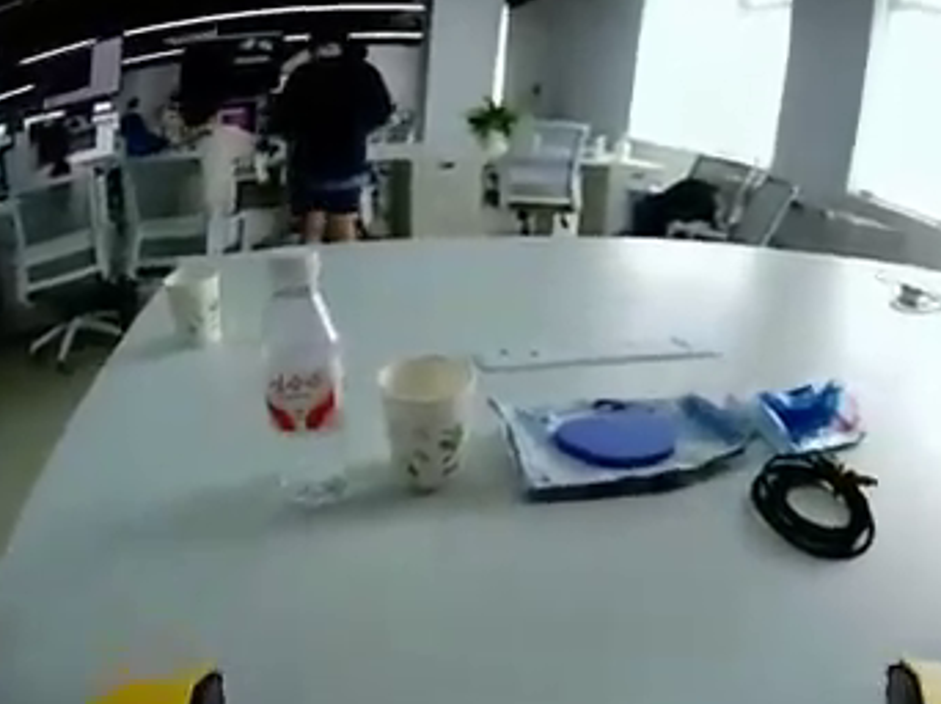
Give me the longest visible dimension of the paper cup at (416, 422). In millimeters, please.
101 millimeters.

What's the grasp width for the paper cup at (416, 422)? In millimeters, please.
55 millimeters.

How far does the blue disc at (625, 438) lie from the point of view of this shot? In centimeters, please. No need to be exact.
48 centimeters.

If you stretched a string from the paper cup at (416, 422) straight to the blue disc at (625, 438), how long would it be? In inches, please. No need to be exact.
7 inches.

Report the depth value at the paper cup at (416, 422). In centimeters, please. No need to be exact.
38 centimeters.

